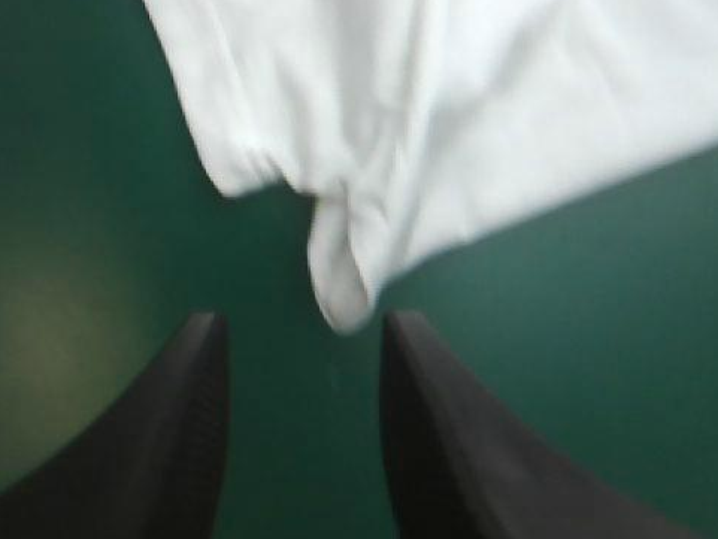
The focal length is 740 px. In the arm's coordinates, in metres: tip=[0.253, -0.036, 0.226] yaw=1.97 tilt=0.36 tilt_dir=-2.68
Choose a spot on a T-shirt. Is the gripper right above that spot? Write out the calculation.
T-shirt: at (472, 44)
Going straight down, the gripper lands at: (316, 257)
Offset right in the image ≈ 0.055 m
Offset up in the image ≈ 0.072 m
Image right, in the arm's axes = (cos(yaw), sin(yaw)) = (cos(1.97), sin(1.97)) = (-0.389, 0.921)
Image up, in the arm's axes = (-sin(yaw), cos(yaw)) = (-0.921, -0.389)
Move = offset right * image right + offset up * image up = 0.055 * (-0.389, 0.921) + 0.072 * (-0.921, -0.389) = (-0.088, 0.023) m
Goal = tip + move = (0.253, -0.036) + (-0.088, 0.023) = (0.165, -0.013) m
Distance to move = sqrt((-0.088)^2 + 0.023^2) = 0.091 m
Lined up (within 0.02 m)? 0.091 >= 0.02, so no
